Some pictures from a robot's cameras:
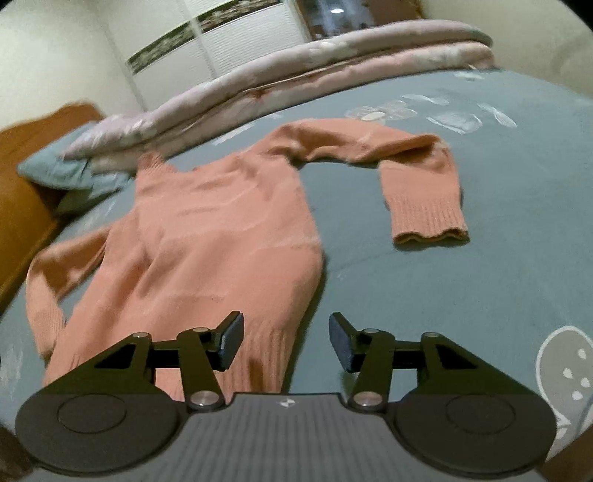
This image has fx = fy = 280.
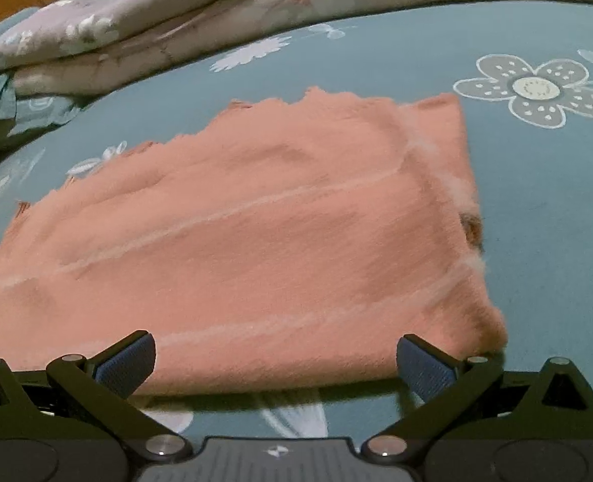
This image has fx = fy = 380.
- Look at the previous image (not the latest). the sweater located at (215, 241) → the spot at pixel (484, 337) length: 27.7 cm
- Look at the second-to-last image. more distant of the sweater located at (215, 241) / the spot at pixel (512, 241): The sweater located at (215, 241)
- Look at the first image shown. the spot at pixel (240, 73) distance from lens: 73.5 cm
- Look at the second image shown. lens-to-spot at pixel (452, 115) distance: 25.1 cm
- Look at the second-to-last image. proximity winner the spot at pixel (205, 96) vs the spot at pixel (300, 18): The spot at pixel (205, 96)
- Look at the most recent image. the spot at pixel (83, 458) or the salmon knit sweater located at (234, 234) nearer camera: The spot at pixel (83, 458)
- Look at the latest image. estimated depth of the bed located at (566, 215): 19.1 cm
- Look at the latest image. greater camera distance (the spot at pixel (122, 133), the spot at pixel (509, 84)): The spot at pixel (122, 133)
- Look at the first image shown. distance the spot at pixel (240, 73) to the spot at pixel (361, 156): 65.4 cm
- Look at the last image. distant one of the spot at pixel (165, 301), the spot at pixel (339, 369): The spot at pixel (165, 301)
